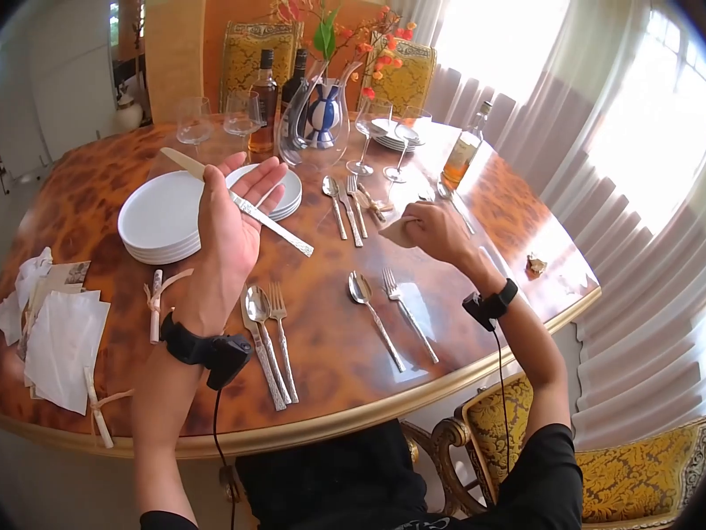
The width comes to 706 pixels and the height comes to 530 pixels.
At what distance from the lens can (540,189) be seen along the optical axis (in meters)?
2.146

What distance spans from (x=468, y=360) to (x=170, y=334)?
47.4cm

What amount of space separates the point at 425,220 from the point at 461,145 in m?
0.503

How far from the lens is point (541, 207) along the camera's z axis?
94.0 centimetres

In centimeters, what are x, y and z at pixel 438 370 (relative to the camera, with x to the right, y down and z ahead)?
(15.0, 18.1, 43.1)

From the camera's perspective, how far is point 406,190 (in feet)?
2.369

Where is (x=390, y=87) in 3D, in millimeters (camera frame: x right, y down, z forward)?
(236, -1070, 1382)

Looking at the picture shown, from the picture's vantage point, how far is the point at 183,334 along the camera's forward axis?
8.67 inches

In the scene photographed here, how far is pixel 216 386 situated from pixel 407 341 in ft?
1.021

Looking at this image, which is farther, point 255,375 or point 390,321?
point 390,321

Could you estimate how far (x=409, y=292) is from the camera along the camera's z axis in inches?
19.89

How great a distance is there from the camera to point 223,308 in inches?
9.59

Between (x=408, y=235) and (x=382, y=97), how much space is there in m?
1.375

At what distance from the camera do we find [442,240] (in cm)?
38.3

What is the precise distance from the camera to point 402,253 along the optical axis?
0.571m

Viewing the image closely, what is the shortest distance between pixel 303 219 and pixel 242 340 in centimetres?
36.8

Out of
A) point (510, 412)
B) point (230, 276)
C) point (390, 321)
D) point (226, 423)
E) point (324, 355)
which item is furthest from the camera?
point (510, 412)

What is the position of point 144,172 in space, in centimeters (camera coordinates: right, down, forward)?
(-57.4, -25.9, 55.4)

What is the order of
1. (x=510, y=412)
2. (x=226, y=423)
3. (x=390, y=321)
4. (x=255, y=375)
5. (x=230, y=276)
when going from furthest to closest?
(x=510, y=412)
(x=390, y=321)
(x=255, y=375)
(x=226, y=423)
(x=230, y=276)

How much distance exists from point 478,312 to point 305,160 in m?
0.601

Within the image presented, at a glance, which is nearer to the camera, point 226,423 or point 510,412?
point 226,423

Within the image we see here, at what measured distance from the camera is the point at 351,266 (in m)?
0.521

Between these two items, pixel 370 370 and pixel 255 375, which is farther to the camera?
pixel 370 370
